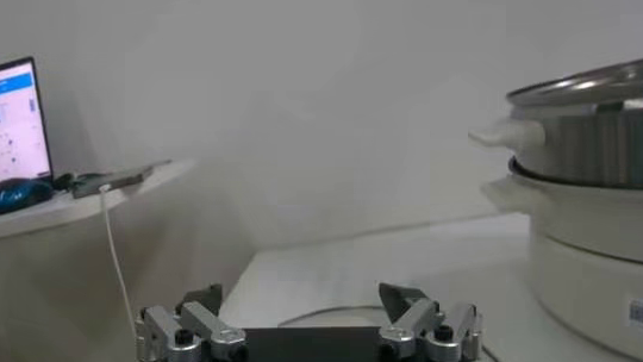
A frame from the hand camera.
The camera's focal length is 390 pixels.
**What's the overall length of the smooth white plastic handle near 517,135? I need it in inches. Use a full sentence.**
The length of the smooth white plastic handle near 517,135 is about 2 inches.

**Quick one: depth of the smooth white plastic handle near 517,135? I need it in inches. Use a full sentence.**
The z-distance from the camera to the smooth white plastic handle near 517,135 is 13 inches.

